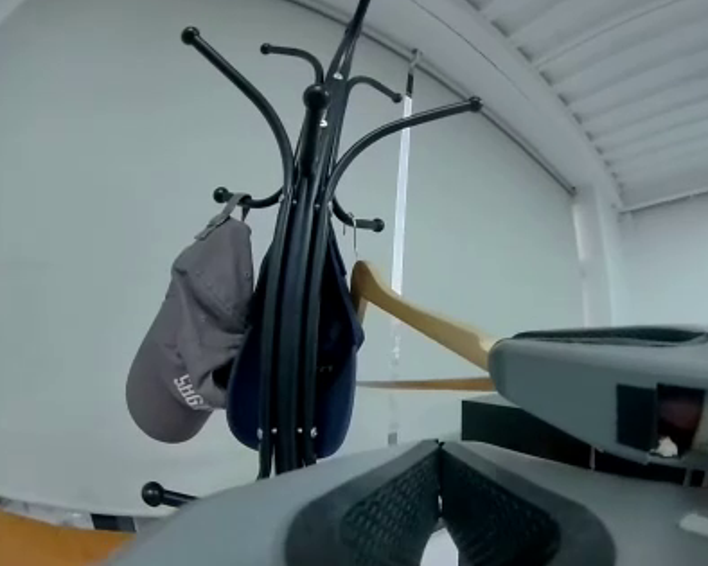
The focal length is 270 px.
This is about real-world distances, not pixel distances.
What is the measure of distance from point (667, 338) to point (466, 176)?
4.261 feet

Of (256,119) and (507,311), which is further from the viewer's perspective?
(507,311)

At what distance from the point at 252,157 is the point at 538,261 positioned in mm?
1487

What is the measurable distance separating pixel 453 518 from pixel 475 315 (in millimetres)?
1051

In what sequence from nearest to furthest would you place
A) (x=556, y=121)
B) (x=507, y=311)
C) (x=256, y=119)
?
1. (x=256, y=119)
2. (x=507, y=311)
3. (x=556, y=121)

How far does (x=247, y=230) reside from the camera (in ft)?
1.048

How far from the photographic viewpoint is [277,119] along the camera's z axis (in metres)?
0.307

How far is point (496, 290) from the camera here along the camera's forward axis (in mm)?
1115

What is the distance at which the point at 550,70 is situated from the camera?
4.090ft

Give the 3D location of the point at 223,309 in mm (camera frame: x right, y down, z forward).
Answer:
(-138, 26, 290)

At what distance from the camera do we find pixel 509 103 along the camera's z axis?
1339 millimetres

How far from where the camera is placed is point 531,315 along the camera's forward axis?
121.4 centimetres

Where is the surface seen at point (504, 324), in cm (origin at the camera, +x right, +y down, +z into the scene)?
(67.9, 18.5, 109.8)

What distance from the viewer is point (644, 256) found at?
1.800 metres

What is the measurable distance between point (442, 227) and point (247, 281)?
2.942ft

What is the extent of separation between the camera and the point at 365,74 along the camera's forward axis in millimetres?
1026

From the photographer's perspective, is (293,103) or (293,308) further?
(293,103)
